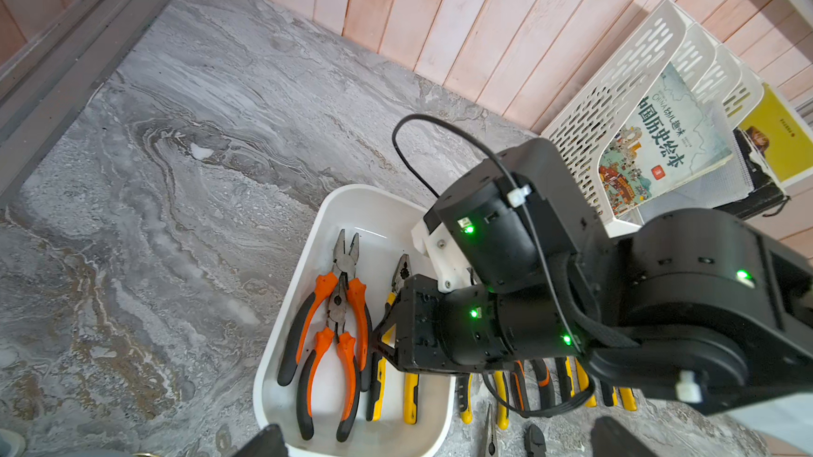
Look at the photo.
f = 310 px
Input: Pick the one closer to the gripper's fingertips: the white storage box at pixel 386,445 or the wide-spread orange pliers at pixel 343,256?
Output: The white storage box
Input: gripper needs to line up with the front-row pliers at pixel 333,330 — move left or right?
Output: Left
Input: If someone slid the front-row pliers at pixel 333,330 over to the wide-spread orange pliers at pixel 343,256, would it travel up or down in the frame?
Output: Up
